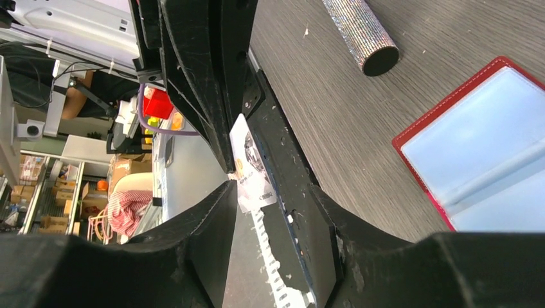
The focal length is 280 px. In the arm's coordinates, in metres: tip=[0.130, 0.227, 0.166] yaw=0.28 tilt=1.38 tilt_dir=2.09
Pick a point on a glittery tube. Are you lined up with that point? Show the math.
Glittery tube: pixel (360, 33)
Going straight down, the gripper lands at: (410, 216)
Offset right in the picture ≈ 0.003 m
Offset up in the picture ≈ 0.178 m
Picture right, in the arm's axes = (cos(yaw), sin(yaw)) = (cos(0.28), sin(0.28)) = (0.961, 0.276)
Picture up, in the arm's axes = (-sin(yaw), cos(yaw)) = (-0.276, 0.961)
Move = offset right * picture right + offset up * picture up = 0.003 * (0.961, 0.276) + 0.178 * (-0.276, 0.961) = (-0.046, 0.172) m
New position = tip + move = (0.130, 0.227) + (-0.046, 0.172) = (0.084, 0.399) m
Distance to move = sqrt((-0.046)^2 + 0.172^2) = 0.178 m
Lined up (within 0.02 m)? 0.178 >= 0.02, so no
